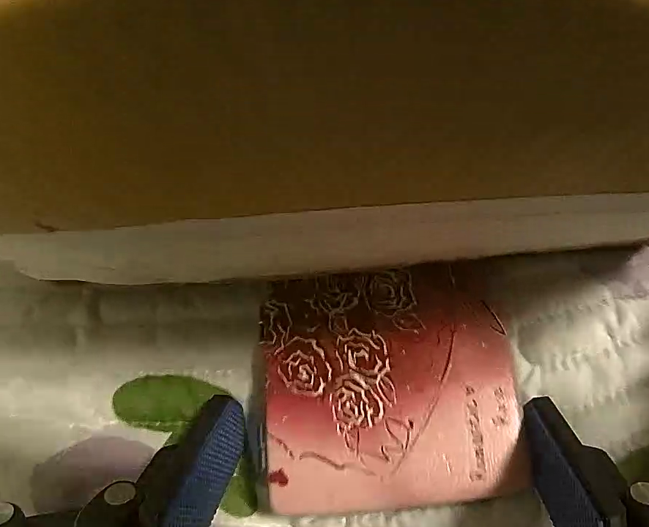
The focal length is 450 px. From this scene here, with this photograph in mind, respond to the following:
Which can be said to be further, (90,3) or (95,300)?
(95,300)

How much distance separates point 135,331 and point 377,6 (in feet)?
0.37

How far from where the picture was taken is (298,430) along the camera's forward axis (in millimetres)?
104

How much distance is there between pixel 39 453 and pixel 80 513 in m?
0.05

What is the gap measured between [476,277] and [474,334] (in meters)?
0.02

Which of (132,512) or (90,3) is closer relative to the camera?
(90,3)

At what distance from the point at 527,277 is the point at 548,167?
6.6 centimetres

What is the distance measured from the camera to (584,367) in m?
0.10

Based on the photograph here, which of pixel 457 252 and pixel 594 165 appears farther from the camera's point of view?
pixel 457 252

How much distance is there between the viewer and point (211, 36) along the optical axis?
0.04 meters

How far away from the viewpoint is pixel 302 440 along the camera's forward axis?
4.05 inches

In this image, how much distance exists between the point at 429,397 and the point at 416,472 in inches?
0.75

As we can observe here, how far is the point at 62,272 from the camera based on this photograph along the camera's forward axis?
3.75 inches

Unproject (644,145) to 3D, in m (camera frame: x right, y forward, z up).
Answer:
(0.048, 0.054, 0.019)

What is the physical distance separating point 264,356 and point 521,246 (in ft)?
0.23

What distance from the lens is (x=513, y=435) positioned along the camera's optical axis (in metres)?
0.10

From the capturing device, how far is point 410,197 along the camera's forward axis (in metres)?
0.07

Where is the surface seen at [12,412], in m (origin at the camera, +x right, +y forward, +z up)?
(-0.094, 0.105, -0.042)

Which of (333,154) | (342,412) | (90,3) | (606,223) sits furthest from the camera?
(342,412)

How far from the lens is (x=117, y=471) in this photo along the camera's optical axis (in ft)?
0.33

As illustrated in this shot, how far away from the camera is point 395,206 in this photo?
2.89 inches

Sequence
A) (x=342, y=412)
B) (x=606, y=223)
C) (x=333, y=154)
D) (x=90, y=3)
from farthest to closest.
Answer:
(x=342, y=412)
(x=606, y=223)
(x=333, y=154)
(x=90, y=3)

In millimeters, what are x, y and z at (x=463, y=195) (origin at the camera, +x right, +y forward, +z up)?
(22, 70, 11)
